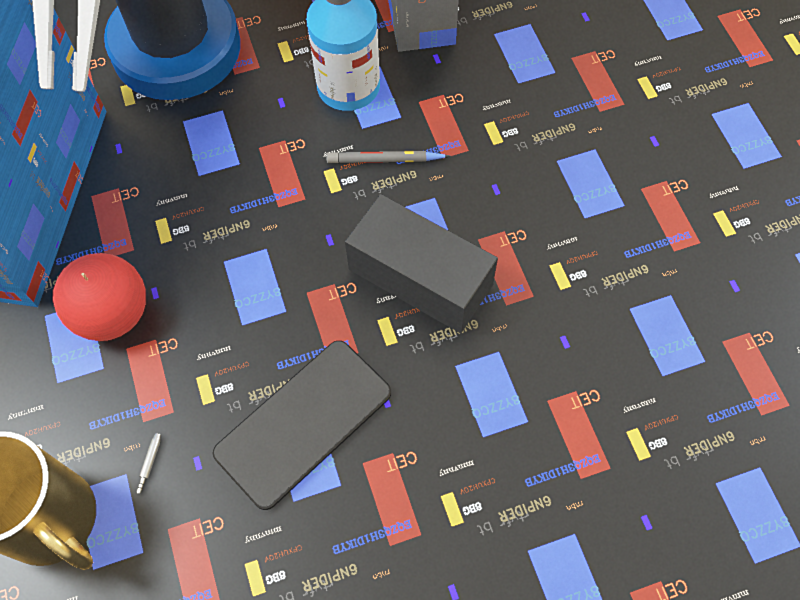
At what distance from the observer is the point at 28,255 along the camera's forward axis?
81.0cm

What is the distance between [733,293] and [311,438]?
41.4cm

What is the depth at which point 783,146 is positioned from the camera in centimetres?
90.5

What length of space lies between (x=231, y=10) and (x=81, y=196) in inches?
9.94

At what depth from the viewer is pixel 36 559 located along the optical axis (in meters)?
0.716

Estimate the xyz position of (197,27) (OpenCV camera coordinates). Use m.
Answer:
(-0.205, -0.276, 0.908)

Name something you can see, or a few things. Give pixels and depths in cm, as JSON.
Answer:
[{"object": "mug", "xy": [52, 512], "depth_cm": 67.4}, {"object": "box", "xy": [420, 262], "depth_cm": 79.1}]

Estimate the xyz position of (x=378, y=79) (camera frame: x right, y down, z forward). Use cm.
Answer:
(-2.2, -22.8, 92.4)

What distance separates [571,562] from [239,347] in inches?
13.66

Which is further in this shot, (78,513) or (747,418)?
(747,418)

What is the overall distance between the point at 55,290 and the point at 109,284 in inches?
2.01

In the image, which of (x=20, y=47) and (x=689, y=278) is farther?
(x=689, y=278)

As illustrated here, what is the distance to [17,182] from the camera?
774mm

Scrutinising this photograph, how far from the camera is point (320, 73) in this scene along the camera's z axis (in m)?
0.893

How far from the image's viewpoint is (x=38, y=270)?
2.730 feet

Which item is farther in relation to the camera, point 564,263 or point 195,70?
point 195,70

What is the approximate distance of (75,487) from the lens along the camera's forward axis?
0.719 m

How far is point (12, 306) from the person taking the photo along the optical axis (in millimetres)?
842
